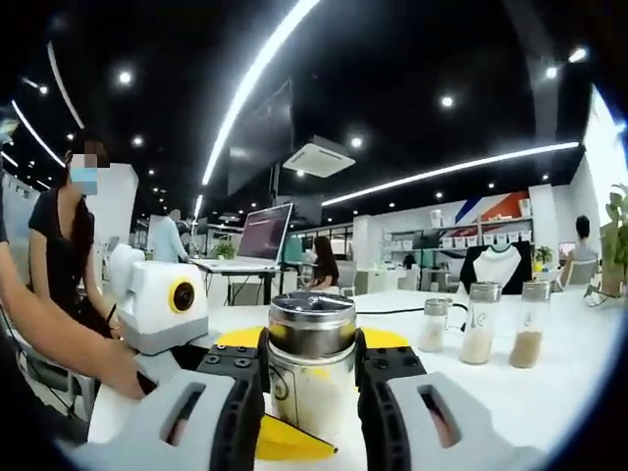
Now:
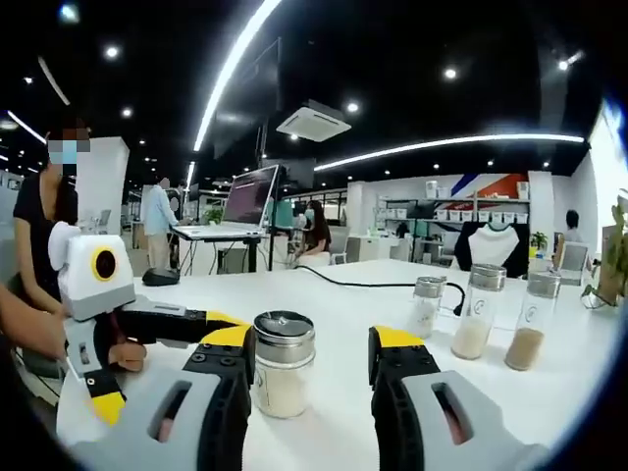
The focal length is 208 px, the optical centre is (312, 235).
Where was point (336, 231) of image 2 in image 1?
[343, 265]
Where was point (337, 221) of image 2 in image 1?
[343, 255]
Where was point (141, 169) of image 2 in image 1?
[148, 199]
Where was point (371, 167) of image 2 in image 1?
[376, 200]
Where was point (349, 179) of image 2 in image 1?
[355, 213]
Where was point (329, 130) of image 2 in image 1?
[333, 165]
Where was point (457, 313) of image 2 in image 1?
[464, 329]
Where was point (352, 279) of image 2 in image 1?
[363, 308]
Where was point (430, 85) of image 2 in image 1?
[428, 115]
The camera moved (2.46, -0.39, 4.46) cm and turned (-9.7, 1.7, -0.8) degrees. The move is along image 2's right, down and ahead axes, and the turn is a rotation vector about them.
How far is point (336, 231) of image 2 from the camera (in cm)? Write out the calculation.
Same point in image 1: (343, 265)
Lens distortion: small
Without the rotation = (343, 265) rotated by (9.7, -1.7, 0.8) degrees = (336, 230)
Parallax in y = 230 - 231 = -1 px, too small to triangulate
Estimated depth ≈ 272.2 cm
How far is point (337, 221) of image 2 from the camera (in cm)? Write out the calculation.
Same point in image 1: (343, 255)
Lens distortion: small
Without the rotation = (343, 255) rotated by (9.7, -1.7, 0.8) degrees = (337, 220)
Parallax in y = 220 - 221 = -1 px, too small to triangulate
Estimated depth ≈ 571.3 cm
